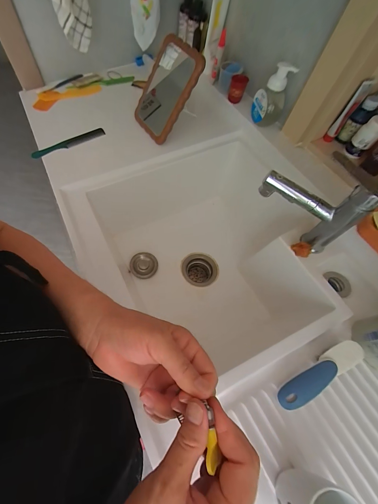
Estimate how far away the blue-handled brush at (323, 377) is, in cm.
39.4
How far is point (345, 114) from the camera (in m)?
0.514
